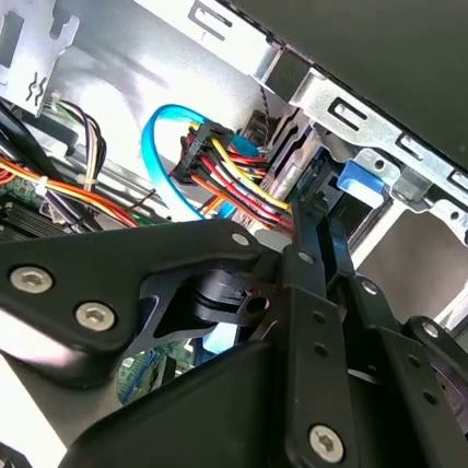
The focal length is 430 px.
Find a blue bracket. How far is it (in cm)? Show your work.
Position in the image: (361, 182)
Edge pixels: (341, 172), (383, 196)
Size in the image = sqrt((383 - 341)**2 + (196 - 172)**2) = 48 px
Real size ~ 1.7 cm
Distance = focal length * real size / size in the image = 430 * 1.7 / 48 = 15.2 cm
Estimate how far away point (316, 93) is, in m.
0.13
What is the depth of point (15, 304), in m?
0.07
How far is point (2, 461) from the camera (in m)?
0.35
